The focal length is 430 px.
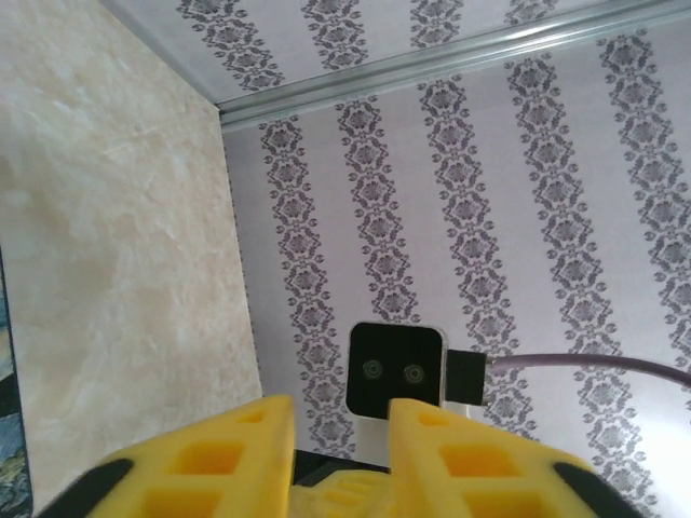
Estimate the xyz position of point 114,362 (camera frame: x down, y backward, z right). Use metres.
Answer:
(0.077, -0.328, -0.174)

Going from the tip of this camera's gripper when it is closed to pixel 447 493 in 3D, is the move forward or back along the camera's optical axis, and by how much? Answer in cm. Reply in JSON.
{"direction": "back", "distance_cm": 3.7}

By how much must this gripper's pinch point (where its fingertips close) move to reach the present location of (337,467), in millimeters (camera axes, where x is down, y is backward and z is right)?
(47, -73, -1)

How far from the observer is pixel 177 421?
392 mm

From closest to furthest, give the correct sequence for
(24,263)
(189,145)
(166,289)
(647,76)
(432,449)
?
(432,449), (24,263), (166,289), (189,145), (647,76)

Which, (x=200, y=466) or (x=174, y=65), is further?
(x=174, y=65)

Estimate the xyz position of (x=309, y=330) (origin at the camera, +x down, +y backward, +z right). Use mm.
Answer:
(109, -679, -46)

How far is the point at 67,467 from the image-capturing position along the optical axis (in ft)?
0.878

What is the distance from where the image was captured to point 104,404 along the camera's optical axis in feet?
1.012

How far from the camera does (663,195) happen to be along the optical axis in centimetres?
60.1

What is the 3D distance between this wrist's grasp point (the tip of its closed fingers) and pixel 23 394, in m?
0.246

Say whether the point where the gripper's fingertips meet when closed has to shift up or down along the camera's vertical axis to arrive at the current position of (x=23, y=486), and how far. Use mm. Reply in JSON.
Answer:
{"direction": "down", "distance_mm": 51}

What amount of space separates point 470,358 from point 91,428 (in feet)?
0.868

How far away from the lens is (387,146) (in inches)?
26.77

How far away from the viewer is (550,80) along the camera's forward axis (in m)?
0.641

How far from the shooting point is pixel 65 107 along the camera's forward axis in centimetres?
32.5

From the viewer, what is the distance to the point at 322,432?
0.662m

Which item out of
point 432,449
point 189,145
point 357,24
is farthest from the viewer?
point 357,24

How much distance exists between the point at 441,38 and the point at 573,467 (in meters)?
0.689

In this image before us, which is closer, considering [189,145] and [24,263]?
[24,263]

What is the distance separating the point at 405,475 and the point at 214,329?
456 mm

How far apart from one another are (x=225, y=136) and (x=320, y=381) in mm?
441

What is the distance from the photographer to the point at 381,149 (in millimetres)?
681

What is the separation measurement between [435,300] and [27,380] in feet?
1.704

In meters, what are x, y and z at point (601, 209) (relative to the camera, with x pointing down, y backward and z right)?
(-0.077, -0.614, 0.385)

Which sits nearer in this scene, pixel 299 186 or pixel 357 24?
pixel 357 24

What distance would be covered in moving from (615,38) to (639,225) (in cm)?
28.4
